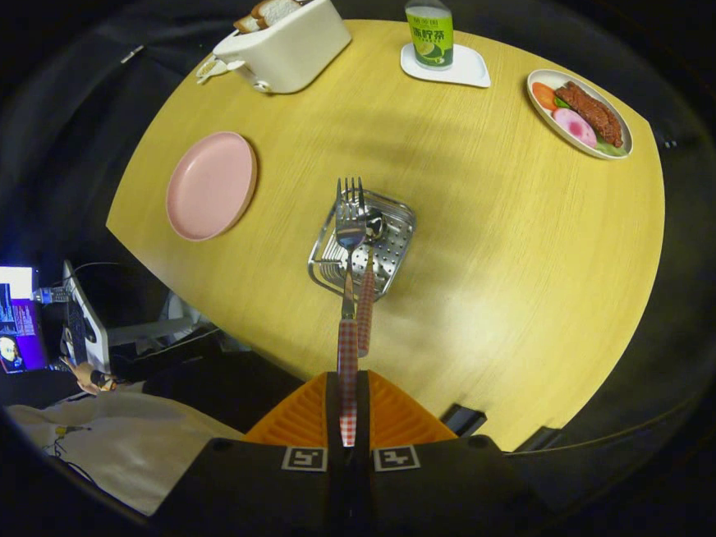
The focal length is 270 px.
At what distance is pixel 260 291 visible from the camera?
1.226ft

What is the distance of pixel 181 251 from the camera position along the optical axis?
41.7cm

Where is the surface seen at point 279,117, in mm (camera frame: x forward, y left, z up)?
(367, 128, 287)

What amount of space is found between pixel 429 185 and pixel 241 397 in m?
0.40

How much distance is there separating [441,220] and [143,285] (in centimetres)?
163.1

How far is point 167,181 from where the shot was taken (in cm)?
43.4

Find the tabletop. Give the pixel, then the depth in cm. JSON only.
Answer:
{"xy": [493, 236], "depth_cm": 29.6}

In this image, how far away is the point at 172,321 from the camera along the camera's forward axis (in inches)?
52.13

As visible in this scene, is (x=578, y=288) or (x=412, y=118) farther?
(x=412, y=118)

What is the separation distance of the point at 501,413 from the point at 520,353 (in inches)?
4.20

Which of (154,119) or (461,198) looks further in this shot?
(154,119)

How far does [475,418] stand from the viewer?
283mm

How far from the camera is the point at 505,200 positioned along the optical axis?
0.29 m

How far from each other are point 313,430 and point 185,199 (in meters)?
0.49

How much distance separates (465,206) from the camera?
0.30 meters

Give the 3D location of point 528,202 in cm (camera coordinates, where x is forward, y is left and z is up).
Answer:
(28.2, -21.5, 9.6)

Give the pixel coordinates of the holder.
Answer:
[363, 247]

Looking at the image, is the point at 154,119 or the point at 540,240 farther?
the point at 154,119

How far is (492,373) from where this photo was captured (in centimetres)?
29.1
